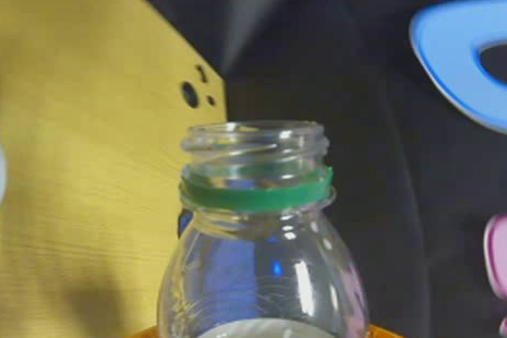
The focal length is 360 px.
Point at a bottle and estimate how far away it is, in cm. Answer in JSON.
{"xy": [261, 300], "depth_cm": 8.9}
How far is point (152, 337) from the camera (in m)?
0.13
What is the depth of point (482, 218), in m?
0.43
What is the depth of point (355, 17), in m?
0.56
